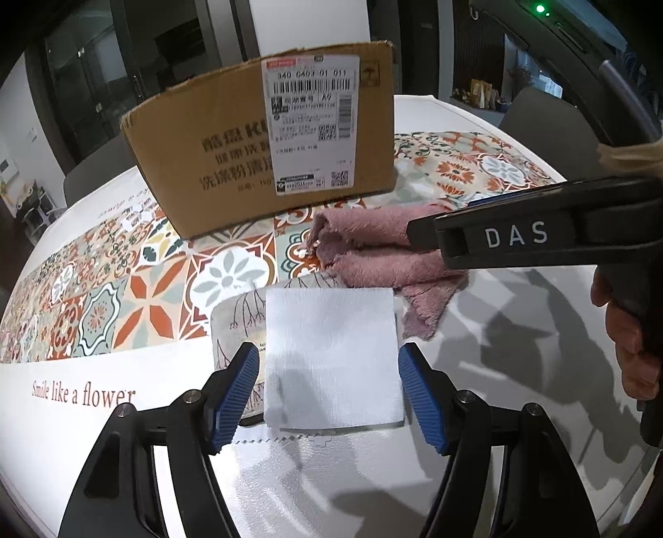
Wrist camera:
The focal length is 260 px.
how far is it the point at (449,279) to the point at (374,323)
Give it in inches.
2.7 in
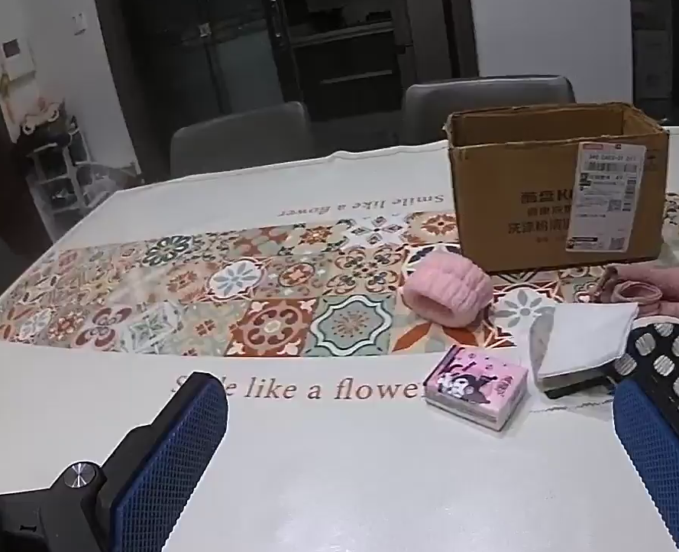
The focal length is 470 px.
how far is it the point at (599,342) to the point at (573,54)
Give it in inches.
58.8 in
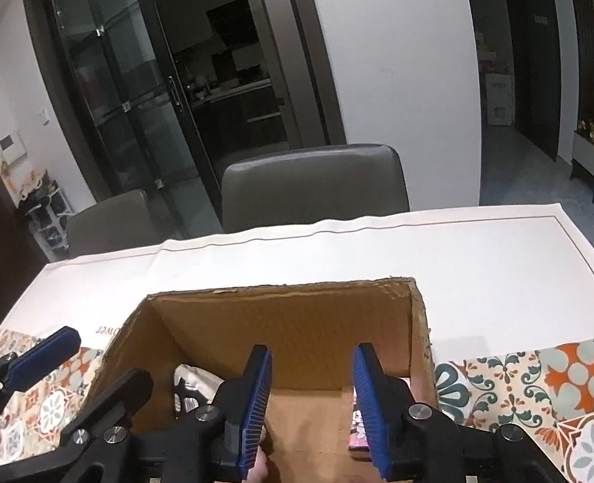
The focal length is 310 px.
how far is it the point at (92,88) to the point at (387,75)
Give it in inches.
61.6 in
